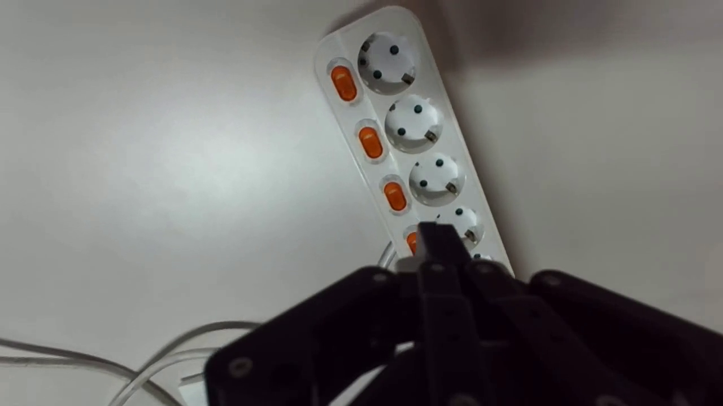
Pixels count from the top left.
Q1. Estimate the real-world distance between point (343, 204) and point (310, 29). (in m) Round it. Format: JSON
A1. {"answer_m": 0.13}

Q2. What distance separates point (325, 199) from the camera? (in m) Round it. Format: JSON
A2. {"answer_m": 0.34}

Q3. What's the distance to point (310, 29) from the camera position? (in m) Round it. Format: JSON
A3. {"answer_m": 0.29}

Q4. Check which of point (252, 74) and point (86, 288) is farther from the camera. Format: JSON
A4. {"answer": "point (86, 288)"}

Q5. How much more remote from the camera is point (275, 199) than point (387, 166)? (in m) Round it. Format: JSON
A5. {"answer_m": 0.05}

Q6. please estimate depth for point (343, 204)
(in m) Round it. Format: JSON
A6. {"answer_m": 0.34}

